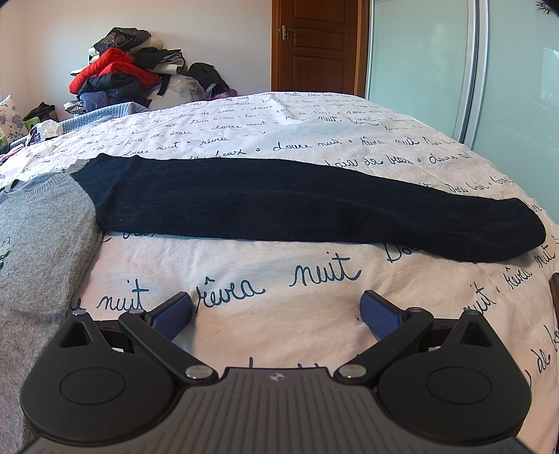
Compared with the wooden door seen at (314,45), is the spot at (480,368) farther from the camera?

no

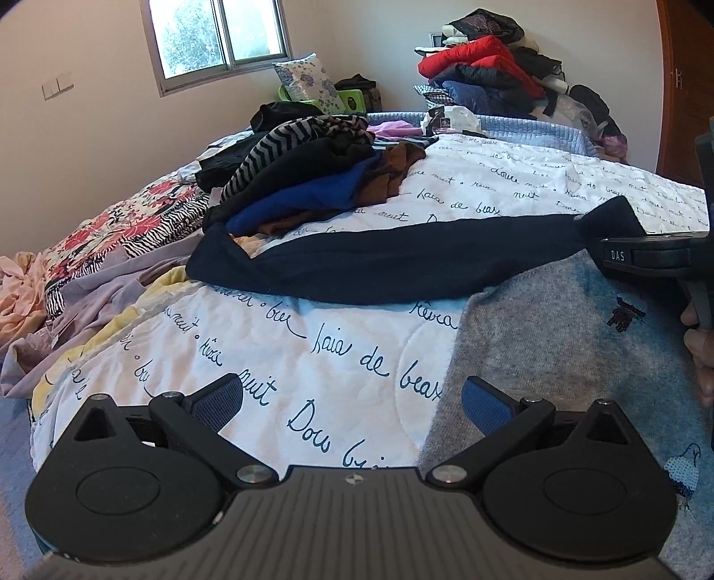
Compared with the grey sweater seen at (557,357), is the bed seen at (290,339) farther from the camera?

yes

